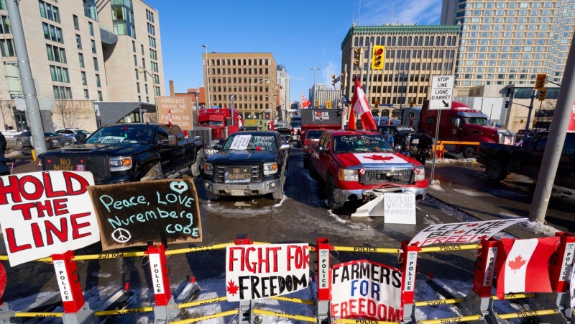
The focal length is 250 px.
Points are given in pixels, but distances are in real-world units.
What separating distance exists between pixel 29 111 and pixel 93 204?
241 inches

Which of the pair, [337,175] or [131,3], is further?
[131,3]

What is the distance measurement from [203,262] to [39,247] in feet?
6.31

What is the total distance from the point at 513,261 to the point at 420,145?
898 centimetres

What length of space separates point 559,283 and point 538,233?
9.49 feet

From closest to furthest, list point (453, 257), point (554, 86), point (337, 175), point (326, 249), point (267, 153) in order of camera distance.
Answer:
point (326, 249) → point (453, 257) → point (337, 175) → point (267, 153) → point (554, 86)

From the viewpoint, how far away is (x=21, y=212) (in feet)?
7.61

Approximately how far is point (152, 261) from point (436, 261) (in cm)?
391

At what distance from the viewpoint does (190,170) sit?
33.3ft

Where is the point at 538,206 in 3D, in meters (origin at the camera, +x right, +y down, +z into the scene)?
(4.99, 0.88, 4.97)

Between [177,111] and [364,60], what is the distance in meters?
70.8

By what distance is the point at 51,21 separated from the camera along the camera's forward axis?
3309 centimetres

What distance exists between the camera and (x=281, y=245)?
240 centimetres

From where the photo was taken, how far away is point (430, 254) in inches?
159

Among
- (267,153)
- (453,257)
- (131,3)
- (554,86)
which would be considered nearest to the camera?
(453,257)

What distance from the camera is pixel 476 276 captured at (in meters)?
2.55

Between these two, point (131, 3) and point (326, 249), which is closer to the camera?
point (326, 249)

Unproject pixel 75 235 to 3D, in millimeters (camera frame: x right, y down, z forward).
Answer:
(-2151, 749, 2543)

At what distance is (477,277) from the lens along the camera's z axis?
2527mm

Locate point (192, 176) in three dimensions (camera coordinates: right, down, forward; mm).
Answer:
(-3670, 540, 9641)

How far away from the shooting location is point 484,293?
2.48 metres

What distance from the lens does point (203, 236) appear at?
4.69 metres
